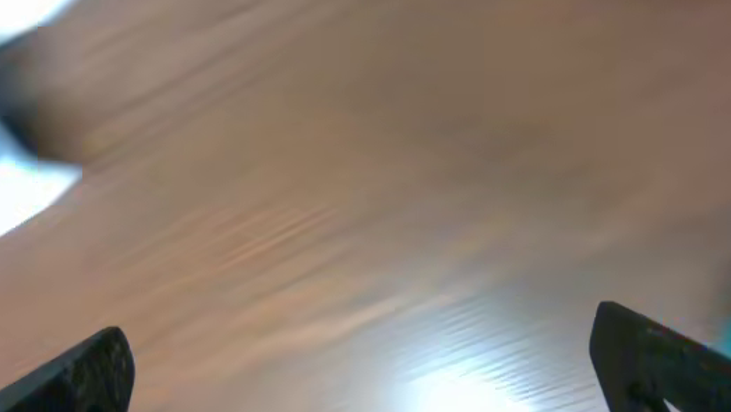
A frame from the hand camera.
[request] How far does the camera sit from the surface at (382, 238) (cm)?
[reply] 30.4
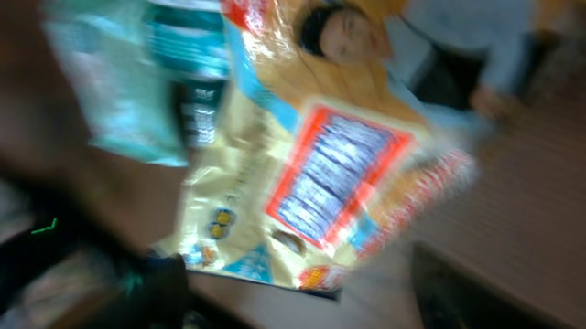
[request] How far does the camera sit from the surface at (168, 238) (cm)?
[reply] 32.0
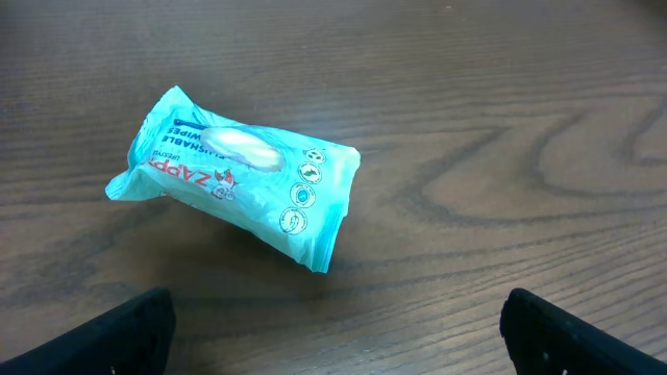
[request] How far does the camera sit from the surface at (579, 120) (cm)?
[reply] 28.1
